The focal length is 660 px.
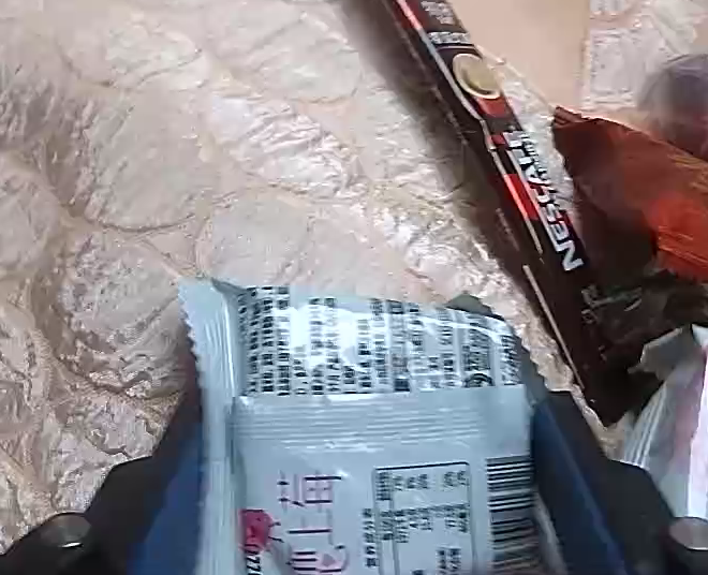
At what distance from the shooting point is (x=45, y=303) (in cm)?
13.2

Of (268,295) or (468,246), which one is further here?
(468,246)

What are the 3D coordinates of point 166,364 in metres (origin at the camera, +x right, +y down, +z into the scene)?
(-0.038, 0.016, 0.129)

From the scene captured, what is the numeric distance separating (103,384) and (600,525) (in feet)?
0.320

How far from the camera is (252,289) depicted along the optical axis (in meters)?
0.121

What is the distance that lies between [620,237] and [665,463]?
65mm

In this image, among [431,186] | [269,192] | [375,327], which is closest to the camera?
[375,327]

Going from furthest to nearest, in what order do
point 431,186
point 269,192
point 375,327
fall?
point 431,186 > point 269,192 > point 375,327

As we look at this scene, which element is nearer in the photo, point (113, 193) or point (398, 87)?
point (113, 193)

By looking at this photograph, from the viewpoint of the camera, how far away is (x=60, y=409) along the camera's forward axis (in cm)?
12.7

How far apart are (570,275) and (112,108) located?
114mm

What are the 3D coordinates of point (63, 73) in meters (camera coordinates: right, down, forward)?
(-0.071, -0.051, 0.143)

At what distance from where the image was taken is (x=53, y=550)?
7.3cm

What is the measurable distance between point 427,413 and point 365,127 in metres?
0.080

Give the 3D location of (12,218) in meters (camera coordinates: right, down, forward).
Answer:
(-0.079, -0.015, 0.136)

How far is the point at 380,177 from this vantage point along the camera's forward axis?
156 millimetres

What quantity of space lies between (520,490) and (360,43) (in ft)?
0.397

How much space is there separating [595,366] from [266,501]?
8.3cm

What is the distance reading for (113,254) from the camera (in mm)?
134

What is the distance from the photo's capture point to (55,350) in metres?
0.130

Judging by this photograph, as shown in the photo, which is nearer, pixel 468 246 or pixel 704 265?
pixel 704 265

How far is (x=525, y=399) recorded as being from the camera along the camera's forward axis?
0.113m

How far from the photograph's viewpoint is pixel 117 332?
130 mm
